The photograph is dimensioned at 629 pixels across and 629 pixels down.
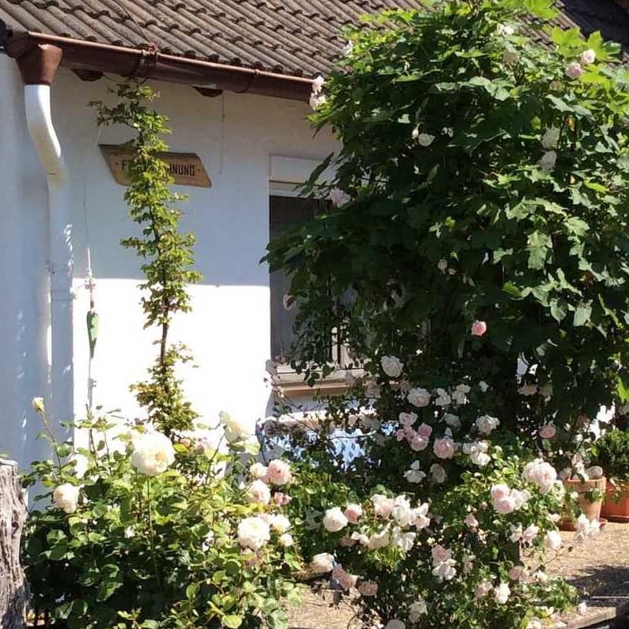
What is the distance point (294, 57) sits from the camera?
27.4 ft

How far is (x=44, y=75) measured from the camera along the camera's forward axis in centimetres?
693

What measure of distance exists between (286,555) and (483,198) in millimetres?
1752

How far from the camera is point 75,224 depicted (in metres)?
7.59

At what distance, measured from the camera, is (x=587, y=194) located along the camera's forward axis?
5.85 metres

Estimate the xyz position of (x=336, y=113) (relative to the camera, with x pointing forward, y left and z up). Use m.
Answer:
(6.15, -0.10, 0.86)

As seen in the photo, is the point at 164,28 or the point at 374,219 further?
the point at 164,28

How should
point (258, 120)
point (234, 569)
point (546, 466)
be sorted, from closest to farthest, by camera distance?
point (234, 569)
point (546, 466)
point (258, 120)

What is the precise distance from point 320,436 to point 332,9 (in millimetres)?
4348

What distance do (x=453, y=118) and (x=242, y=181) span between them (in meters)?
2.87

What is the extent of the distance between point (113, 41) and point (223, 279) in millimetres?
1745

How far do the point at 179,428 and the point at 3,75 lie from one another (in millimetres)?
2048

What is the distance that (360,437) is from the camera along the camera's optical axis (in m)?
5.95

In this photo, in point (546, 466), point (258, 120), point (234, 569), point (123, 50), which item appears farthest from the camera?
point (258, 120)

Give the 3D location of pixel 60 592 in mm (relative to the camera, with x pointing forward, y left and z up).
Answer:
(4646, 825, -906)

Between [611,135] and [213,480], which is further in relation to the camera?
[611,135]

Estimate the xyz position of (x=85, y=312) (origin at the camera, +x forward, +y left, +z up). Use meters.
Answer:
(7.64, 1.22, 0.01)

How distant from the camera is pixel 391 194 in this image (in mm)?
5934

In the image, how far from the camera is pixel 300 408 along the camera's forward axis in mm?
8959

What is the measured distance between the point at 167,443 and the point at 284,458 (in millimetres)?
1291

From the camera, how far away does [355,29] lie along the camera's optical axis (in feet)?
20.5

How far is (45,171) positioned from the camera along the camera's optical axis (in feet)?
24.5

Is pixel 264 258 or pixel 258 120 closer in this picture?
pixel 264 258
